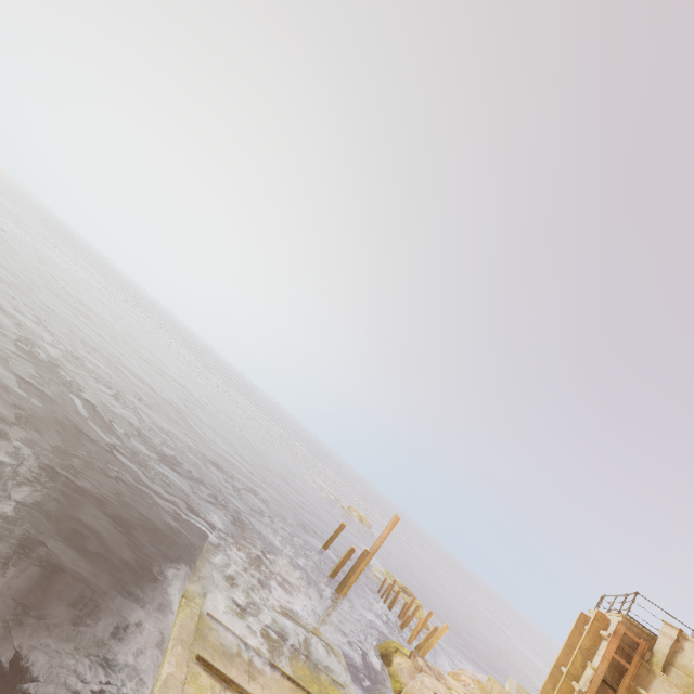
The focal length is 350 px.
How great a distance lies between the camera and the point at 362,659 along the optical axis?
1669 centimetres

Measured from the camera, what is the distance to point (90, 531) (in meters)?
10.7

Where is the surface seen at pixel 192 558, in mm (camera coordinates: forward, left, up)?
(12992, 5786, -7937)

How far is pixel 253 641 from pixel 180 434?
63.1 ft

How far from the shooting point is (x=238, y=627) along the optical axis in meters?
10.4

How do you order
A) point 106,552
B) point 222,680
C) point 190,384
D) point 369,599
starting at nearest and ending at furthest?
point 222,680 < point 106,552 < point 369,599 < point 190,384

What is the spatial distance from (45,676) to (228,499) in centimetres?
1624

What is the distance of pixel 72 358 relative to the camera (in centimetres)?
2331

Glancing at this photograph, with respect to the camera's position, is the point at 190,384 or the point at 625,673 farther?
the point at 190,384

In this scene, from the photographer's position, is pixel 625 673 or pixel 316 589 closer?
pixel 625 673

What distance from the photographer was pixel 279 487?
36.3 m

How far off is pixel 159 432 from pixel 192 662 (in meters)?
18.2

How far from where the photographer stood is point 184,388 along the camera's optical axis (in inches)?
1812

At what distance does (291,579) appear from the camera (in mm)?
17062

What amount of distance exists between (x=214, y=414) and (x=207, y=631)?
3876 cm

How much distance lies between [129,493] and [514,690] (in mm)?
20838

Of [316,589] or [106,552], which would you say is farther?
[316,589]

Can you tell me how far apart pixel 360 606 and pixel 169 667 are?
19417 mm

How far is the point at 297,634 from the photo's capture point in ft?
41.4

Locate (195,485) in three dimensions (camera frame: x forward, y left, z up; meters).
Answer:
(20.12, 8.77, -8.02)

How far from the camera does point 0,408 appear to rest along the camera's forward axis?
12.7m

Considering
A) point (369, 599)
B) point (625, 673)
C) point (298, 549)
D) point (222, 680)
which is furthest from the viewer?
point (369, 599)

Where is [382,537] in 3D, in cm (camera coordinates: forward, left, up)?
(2044, -208, -1121)
